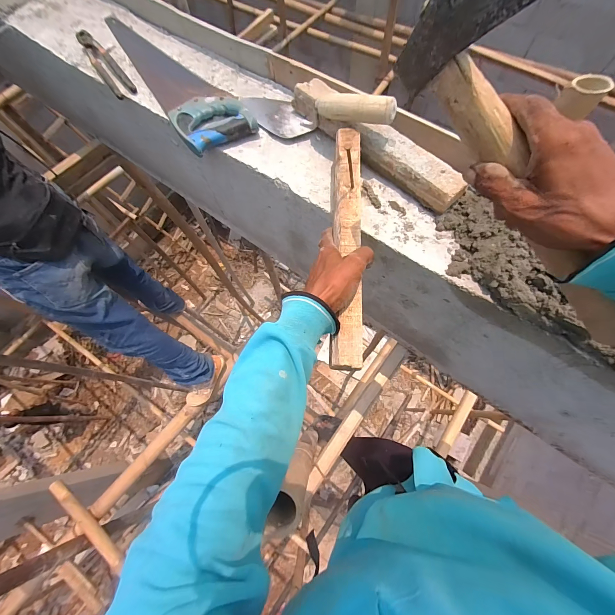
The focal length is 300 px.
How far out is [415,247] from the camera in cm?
45.1

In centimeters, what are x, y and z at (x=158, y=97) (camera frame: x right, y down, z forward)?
(-28.9, -40.6, 57.3)

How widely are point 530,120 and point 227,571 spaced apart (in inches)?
16.09

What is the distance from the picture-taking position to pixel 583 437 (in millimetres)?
526

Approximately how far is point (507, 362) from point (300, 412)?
15.60 inches

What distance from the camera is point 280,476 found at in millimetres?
310

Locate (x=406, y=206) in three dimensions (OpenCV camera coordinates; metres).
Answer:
(0.158, -0.161, 0.474)

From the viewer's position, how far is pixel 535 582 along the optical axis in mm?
192

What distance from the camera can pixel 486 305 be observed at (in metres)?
0.421

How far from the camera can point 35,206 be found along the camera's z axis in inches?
28.92

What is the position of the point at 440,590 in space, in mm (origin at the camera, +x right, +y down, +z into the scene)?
(93, 198, 207)

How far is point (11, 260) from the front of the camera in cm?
76.0

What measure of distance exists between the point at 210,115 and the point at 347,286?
0.441 m

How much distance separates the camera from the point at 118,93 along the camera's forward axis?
0.568 metres

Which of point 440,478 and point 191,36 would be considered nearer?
point 440,478

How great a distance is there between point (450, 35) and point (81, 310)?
107.3 cm

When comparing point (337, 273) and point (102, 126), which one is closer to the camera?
point (337, 273)

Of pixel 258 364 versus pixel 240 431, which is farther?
pixel 258 364

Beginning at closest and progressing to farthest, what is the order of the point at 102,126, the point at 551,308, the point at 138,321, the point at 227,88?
the point at 551,308
the point at 227,88
the point at 102,126
the point at 138,321

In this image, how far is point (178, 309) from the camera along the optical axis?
5.093ft

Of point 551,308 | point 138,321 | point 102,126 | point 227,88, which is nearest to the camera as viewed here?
point 551,308

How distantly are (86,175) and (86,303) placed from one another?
430 mm

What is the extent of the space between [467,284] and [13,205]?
1.017 m
